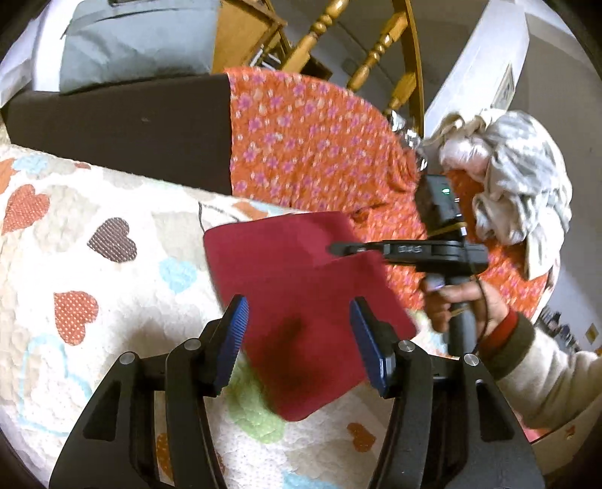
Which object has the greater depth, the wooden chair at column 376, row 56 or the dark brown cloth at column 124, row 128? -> The wooden chair
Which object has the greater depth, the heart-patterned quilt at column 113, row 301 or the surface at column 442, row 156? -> The surface at column 442, row 156
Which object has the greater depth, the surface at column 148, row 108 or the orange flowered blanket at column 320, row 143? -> The orange flowered blanket at column 320, row 143
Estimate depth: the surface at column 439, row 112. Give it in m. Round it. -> 1.01 m
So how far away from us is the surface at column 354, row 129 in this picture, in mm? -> 576 mm
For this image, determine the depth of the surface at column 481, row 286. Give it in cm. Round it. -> 19 cm
